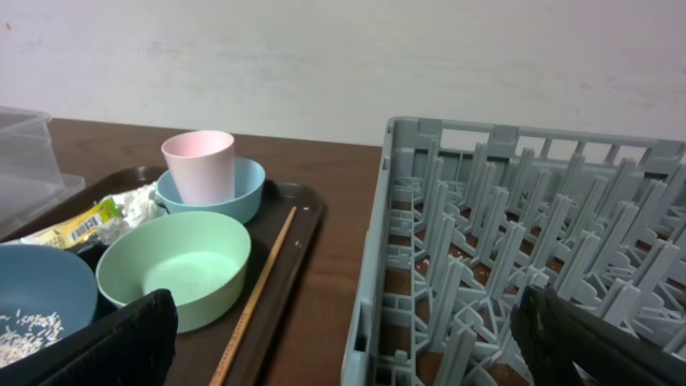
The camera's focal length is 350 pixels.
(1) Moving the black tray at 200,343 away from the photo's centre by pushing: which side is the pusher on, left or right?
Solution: right
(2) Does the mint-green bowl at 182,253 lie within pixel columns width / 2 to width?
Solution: no
